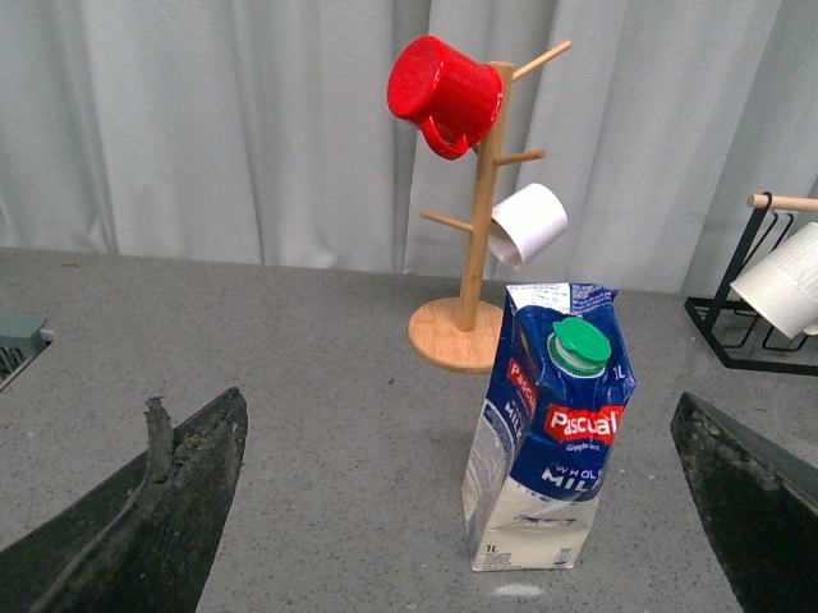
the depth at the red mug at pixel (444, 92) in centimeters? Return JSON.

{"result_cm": 38.7}

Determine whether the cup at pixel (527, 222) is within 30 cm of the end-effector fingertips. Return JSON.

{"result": false}

